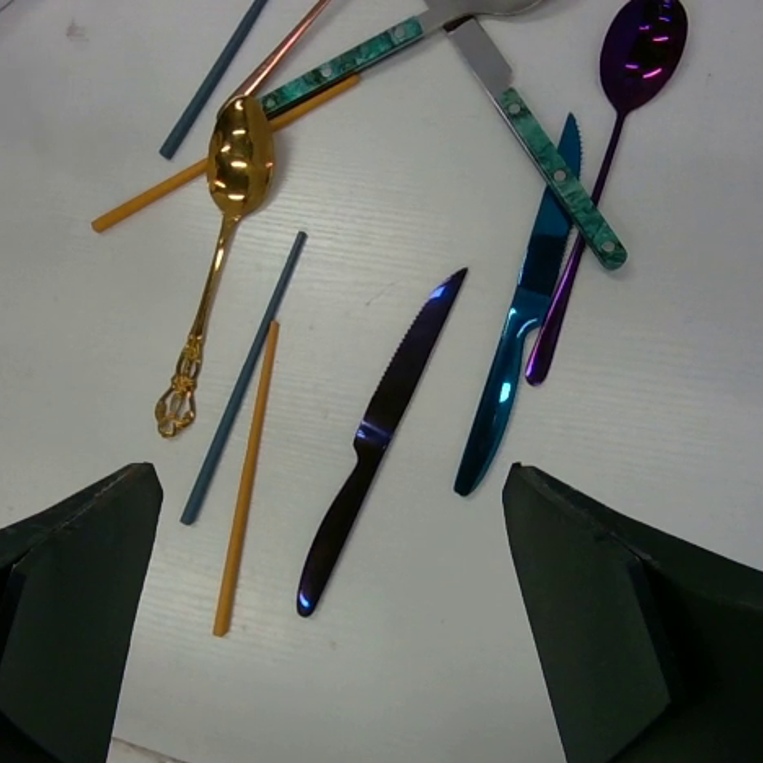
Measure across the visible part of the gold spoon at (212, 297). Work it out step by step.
Actual span ≈ 19.3 cm
Endpoints: (185, 428), (253, 99)
Apparent span = sqrt((253 - 185)^2 + (428 - 99)^2) = 336 px
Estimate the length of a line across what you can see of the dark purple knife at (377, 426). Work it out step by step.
Actual span ≈ 20.0 cm
Endpoints: (297, 606), (443, 282)
Apparent span = sqrt((443 - 297)^2 + (606 - 282)^2) = 355 px
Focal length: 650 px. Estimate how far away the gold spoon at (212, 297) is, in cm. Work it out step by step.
Distance from the camera = focal length * actual span / apparent span = 650 * 19.3 / 336 = 37.3 cm
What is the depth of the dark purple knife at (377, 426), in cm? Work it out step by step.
Distance from the camera = focal length * actual span / apparent span = 650 * 20.0 / 355 = 36.6 cm
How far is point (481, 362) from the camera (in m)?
0.351
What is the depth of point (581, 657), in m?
0.102
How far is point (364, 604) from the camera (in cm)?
35.9
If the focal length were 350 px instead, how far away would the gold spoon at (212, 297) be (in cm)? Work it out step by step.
Distance from the camera = focal length * actual span / apparent span = 350 * 19.3 / 336 = 20.1 cm
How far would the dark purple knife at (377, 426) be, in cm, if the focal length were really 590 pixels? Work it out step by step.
Distance from the camera = focal length * actual span / apparent span = 590 * 20.0 / 355 = 33.2 cm
